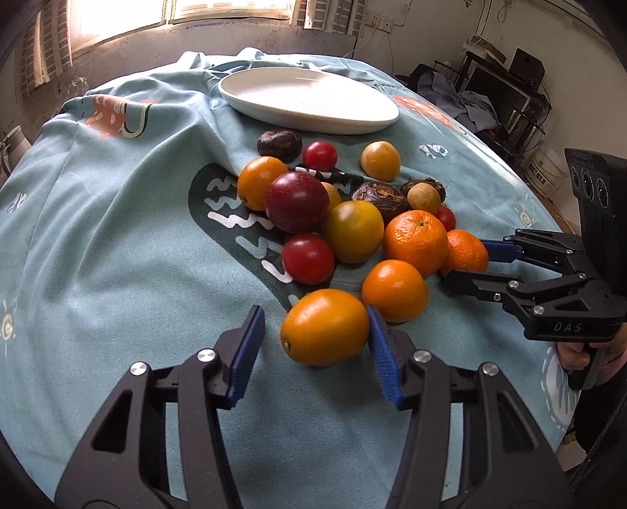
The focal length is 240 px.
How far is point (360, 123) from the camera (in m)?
0.223
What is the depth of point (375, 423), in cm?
9.8
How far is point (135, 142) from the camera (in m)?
0.191
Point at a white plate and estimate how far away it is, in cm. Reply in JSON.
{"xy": [305, 100], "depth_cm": 31.2}
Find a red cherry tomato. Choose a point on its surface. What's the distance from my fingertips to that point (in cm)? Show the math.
Where the fingertips would meet: pixel (313, 311), depth ≈ 13.1 cm
Red cherry tomato: pixel (308, 259), depth ≈ 13.1 cm
Forward = object depth − fingertip depth = 13.1 − 13.1 = 0.0 cm
Right of the fingertips ≈ -0.3 cm
Down from the fingertips ≈ -2.9 cm
Straight-line distance = √(forward² + right² + down²) = √(0.0² + (-0.3)² + (-2.9)²) = 2.9 cm
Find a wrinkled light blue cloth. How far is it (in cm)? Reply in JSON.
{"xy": [133, 253], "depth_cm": 12.7}
